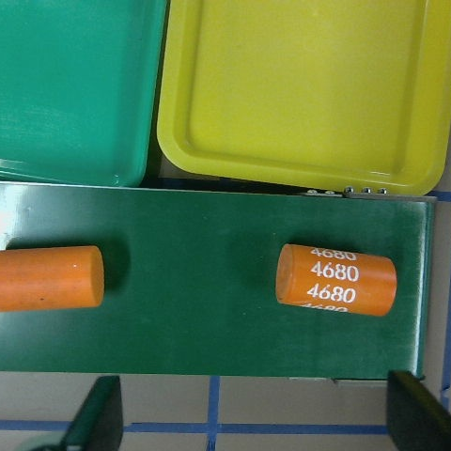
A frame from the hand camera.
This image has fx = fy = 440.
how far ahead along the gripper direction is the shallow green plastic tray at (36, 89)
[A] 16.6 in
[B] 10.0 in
[B]
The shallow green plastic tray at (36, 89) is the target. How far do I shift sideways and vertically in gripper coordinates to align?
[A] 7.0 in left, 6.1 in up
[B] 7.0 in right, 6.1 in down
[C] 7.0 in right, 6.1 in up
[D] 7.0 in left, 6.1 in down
[A]
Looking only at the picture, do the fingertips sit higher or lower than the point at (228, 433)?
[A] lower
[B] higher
[B]
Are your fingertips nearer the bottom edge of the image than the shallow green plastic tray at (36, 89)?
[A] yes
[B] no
[A]
